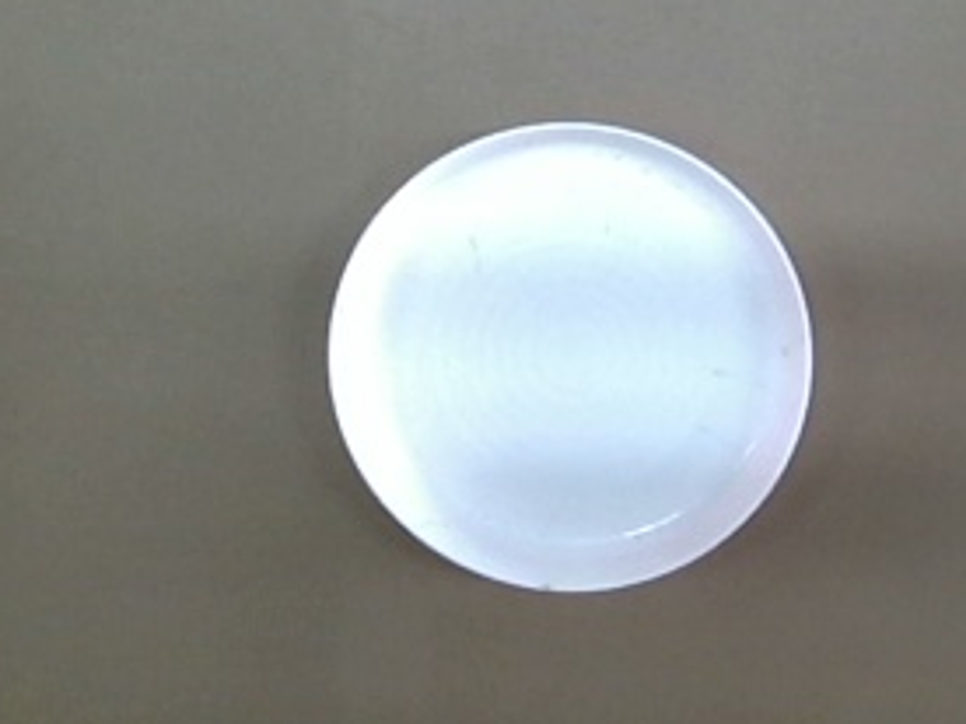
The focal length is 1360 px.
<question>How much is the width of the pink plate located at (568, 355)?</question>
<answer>Roughly 18.7cm.</answer>
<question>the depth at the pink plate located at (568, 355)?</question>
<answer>Roughly 53.7cm.</answer>
